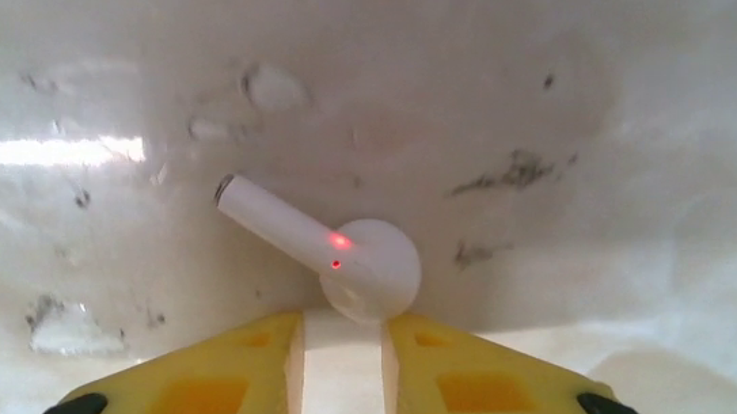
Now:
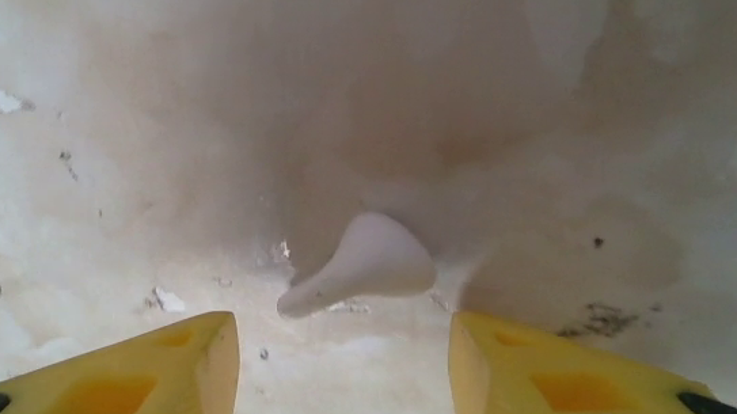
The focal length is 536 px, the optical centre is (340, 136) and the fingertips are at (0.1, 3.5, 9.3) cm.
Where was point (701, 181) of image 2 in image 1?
[664, 21]
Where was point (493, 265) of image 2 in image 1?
[437, 96]
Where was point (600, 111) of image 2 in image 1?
out of view
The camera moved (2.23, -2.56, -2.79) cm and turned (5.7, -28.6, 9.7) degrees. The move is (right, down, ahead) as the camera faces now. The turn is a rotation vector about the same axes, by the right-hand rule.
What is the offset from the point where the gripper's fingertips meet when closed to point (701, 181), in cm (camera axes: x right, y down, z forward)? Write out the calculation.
Match in image 1: (664, 21)
Lens distortion: small
Corrected for the turn = (664, 21) rotated by (-5.7, 28.6, -9.7) degrees = (1184, -97)
Disparity in x = 1184 − 701 = 483 px
Pixels from centre = 1184 − 340 = 844 px
Depth = (focal length × move right − pixels from centre × move ahead) / disparity = (536 × 2.23 − 844 × (-2.79)) / 483 = (1195.28 − (-2354.76)) / 483 = 3550.04 / 483 = 7.3 cm
Right of the camera = (x − centre x) × depth / focal length = (701 − 340) × 7.3 / 536 = 4.9 cm
Down from the camera = (y − centre y) × depth / focal length = (181 − 136) × 7.3 / 536 = 0.6 cm
Offset = (right, down, depth) − fingertips = (4.9, 0.6, 7.3) − (0.1, 3.5, 9.3) = (4.8, -2.9, -2.0) cm
Between the fingers? no
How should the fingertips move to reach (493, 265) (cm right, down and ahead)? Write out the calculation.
Match in image 1: (437, 96)
Lens distortion: small
Corrected for the turn = (437, 96) rotated by (-5.7, 28.6, -9.7) degrees = (763, 100)
Disparity in x = 763 − 493 = 270 px
Pixels from centre = 763 − 340 = 423 px
Depth = (focal length × move right − pixels from centre × move ahead) / disparity = (536 × 2.23 − 423 × (-2.79)) / 270 = (1195.28 − (-1180.17)) / 270 = 2375.45 / 270 = 8.8 cm
Right of the camera = (x − centre x) × depth / focal length = (493 − 340) × 8.8 / 536 = 2.5 cm
Down from the camera = (y − centre y) × depth / focal length = (265 − 136) × 8.8 / 536 = 2.1 cm
Offset = (right, down, depth) − fingertips = (2.5, 2.1, 8.8) − (0.1, 3.5, 9.3) = (2.4, -1.4, -0.5) cm
Between the fingers? maybe
